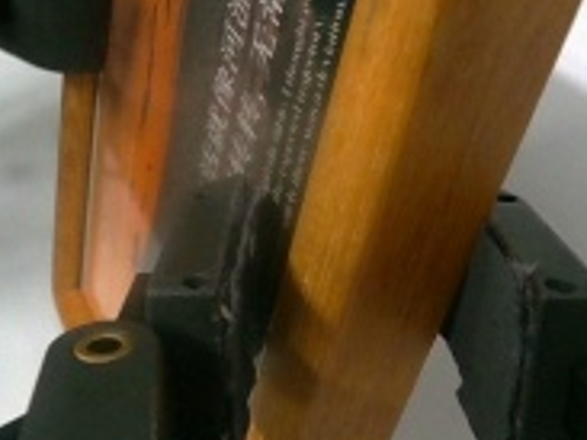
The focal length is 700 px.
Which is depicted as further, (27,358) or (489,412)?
(27,358)

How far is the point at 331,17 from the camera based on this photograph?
0.246 ft

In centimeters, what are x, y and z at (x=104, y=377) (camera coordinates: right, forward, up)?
(-1.7, 6.3, -1.4)

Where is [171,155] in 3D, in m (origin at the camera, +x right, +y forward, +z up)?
(-0.022, 0.122, 0.011)

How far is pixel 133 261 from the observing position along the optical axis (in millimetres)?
161

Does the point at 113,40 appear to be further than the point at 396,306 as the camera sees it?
Yes

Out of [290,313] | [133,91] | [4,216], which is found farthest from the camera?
[4,216]

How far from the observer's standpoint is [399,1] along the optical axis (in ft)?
0.215

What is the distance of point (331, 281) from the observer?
7.9 centimetres

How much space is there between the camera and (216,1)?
9.8 centimetres

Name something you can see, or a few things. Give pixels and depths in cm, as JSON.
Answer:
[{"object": "rail", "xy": [466, 14], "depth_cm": 6.5}]

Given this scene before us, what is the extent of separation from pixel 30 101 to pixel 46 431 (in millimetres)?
283

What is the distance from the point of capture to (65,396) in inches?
2.37

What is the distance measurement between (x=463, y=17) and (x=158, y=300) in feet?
0.135

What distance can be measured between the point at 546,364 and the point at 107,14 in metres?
0.100

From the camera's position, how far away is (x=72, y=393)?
61 millimetres

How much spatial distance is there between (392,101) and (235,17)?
1.35 inches

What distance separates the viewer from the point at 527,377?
0.072 m
